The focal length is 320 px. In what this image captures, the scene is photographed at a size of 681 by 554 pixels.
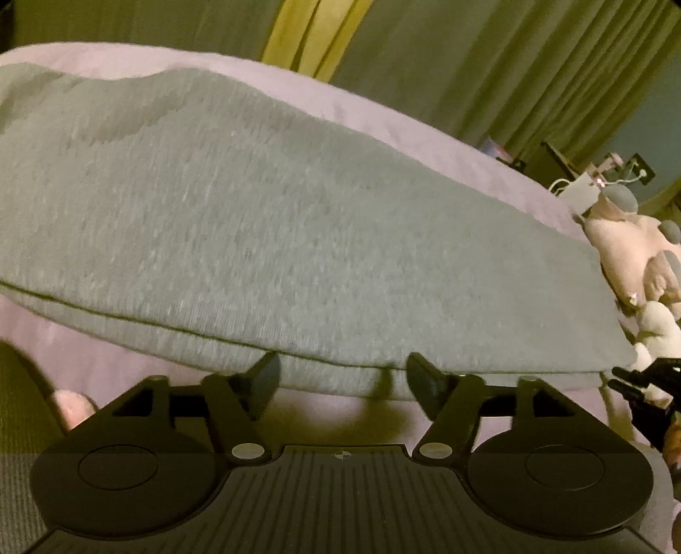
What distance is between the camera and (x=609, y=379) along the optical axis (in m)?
0.311

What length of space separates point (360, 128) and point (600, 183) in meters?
1.361

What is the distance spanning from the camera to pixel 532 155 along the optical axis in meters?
1.313

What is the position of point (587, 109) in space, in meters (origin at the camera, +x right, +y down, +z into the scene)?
(1.189, -0.848, 1.066)

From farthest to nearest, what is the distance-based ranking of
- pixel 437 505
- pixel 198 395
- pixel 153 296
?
pixel 153 296 > pixel 198 395 > pixel 437 505

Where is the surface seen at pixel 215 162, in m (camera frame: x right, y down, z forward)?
(-0.094, -0.087, 0.208)

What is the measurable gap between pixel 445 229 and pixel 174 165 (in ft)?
0.792

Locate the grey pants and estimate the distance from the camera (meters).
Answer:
[264, 222], 0.205 meters

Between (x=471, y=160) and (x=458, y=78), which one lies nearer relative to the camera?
(x=471, y=160)

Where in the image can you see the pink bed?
(383, 111)

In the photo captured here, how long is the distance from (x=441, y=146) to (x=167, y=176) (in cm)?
40.7

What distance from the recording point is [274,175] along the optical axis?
0.228 metres

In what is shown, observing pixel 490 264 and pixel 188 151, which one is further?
pixel 490 264

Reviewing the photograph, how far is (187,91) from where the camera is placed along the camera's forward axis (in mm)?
211

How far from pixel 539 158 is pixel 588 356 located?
53.48 inches

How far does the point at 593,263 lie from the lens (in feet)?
1.570

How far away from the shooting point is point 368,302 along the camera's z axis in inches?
8.23

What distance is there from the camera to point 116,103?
0.189m

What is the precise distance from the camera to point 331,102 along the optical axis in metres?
0.376
